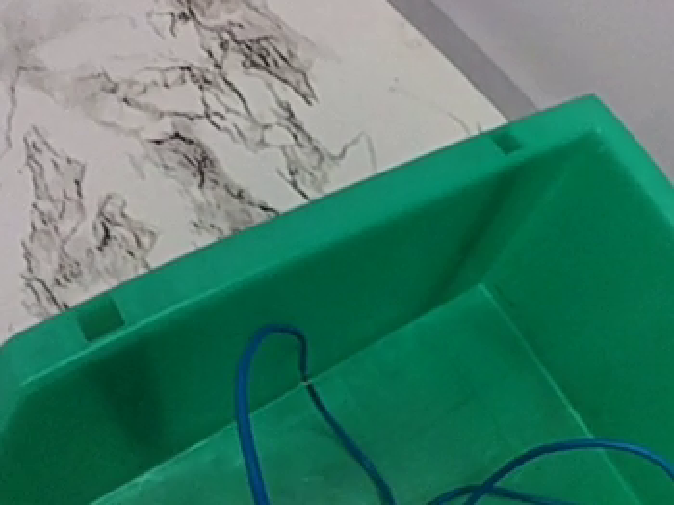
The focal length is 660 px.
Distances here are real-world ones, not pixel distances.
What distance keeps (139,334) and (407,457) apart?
9.9 cm

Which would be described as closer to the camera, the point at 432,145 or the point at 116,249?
the point at 116,249

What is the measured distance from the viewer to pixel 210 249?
11.3cm

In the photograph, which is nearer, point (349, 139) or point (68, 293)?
point (68, 293)

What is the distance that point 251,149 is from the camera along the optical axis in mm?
224

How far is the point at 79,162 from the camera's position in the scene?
20.9 centimetres

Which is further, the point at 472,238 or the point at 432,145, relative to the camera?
the point at 432,145

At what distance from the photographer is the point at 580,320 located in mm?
174

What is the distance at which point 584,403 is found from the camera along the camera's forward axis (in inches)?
7.31

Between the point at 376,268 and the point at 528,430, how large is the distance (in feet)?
0.27

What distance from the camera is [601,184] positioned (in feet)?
0.49

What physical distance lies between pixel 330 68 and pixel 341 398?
0.13 m

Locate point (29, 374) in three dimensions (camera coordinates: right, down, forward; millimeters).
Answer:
(-49, 18, 97)

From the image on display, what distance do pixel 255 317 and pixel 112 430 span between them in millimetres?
39

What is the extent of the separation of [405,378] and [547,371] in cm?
4.6

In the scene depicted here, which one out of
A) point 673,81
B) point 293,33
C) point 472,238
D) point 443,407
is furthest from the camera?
point 293,33

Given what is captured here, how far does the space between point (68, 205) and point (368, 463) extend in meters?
0.12

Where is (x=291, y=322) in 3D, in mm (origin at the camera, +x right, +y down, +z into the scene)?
(-9, 15, 139)

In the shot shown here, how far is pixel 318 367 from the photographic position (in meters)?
0.18

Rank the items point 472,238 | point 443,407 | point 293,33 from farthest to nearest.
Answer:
point 293,33, point 443,407, point 472,238

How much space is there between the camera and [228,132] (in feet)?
0.74

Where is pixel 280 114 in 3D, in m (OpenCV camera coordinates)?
(-0.021, -0.049, 0.234)

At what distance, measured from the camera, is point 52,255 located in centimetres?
19.1
